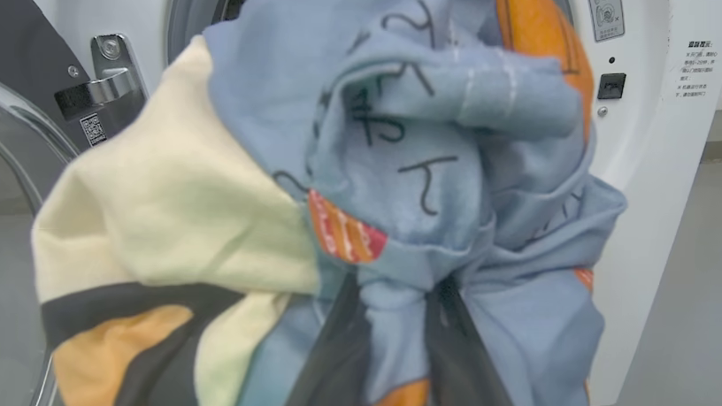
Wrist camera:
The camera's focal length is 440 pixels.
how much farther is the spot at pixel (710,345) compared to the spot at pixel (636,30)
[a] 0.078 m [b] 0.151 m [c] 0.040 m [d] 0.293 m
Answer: [d]
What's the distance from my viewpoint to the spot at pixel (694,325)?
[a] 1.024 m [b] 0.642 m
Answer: [b]
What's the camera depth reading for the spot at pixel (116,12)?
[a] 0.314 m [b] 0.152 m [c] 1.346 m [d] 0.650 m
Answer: [a]
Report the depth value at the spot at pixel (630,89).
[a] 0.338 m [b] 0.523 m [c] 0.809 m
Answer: [a]
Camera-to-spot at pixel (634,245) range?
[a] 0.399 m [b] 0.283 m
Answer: [a]
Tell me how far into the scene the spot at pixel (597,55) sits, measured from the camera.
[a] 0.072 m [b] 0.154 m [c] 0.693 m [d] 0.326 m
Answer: [d]
